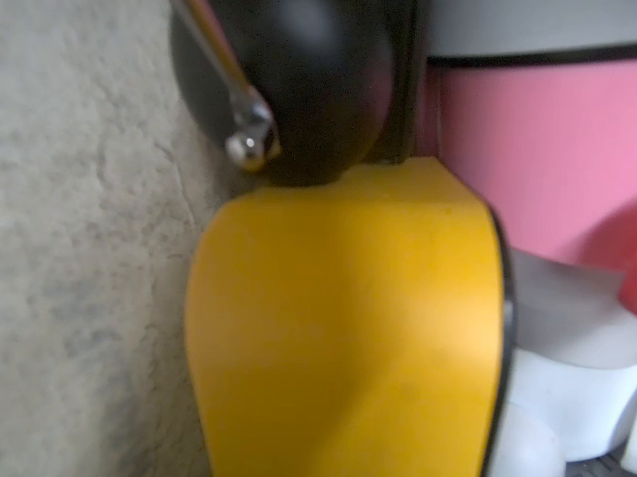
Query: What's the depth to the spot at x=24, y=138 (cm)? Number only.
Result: 5.1
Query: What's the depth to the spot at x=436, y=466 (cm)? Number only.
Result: 5.5
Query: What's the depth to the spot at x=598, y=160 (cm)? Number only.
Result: 5.9
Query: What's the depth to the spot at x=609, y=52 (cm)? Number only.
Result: 5.4
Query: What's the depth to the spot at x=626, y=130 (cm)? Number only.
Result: 5.6
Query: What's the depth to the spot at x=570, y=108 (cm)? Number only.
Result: 5.8
